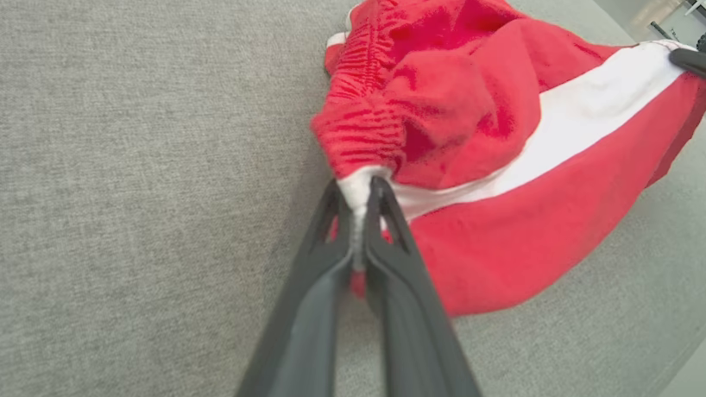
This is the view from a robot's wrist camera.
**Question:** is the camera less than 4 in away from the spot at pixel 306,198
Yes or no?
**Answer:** no

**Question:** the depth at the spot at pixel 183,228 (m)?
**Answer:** Approximately 0.154 m.

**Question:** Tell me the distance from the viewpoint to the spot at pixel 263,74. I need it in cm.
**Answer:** Roughly 20.6 cm.

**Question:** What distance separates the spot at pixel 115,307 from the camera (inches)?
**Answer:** It's about 5.3 in away.

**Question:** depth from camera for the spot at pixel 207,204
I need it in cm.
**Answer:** Maybe 16.2 cm.

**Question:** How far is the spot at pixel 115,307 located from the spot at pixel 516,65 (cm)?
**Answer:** It's about 19.2 cm.

